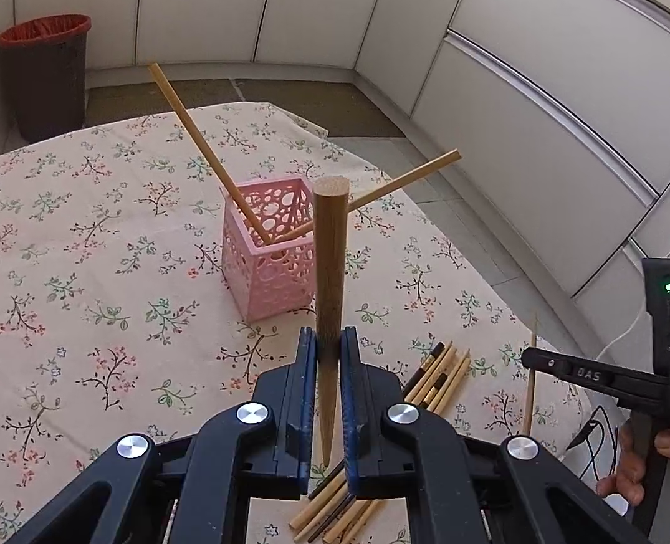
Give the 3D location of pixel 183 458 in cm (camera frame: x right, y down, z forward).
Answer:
(-3.4, 4.2, 7.4)

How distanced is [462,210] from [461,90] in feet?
1.11

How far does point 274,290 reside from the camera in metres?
0.31

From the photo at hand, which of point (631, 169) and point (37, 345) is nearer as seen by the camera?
point (37, 345)

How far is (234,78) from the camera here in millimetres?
1176

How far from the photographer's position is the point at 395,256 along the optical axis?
44.3cm

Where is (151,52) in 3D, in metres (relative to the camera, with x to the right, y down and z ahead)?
(-0.567, -0.666, 0.942)

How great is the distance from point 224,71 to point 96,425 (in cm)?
121.7

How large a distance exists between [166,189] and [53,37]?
0.61 metres

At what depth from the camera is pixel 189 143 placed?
1.517 ft

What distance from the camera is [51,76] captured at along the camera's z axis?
631 mm

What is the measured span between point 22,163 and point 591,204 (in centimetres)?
100.9

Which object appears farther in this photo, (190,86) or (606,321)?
(190,86)

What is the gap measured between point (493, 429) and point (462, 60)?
93.5cm

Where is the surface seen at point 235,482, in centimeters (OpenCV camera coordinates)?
(-1.9, 4.1, 6.4)

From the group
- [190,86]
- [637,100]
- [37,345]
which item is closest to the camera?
[37,345]

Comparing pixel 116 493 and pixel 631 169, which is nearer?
pixel 116 493

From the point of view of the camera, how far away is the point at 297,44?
3.778 feet

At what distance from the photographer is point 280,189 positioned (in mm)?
317

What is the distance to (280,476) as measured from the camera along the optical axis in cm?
7.1

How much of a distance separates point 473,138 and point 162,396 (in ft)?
3.11

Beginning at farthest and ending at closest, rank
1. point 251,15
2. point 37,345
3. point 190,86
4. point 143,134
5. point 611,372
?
point 190,86
point 251,15
point 143,134
point 37,345
point 611,372

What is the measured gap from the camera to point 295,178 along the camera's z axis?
319 millimetres
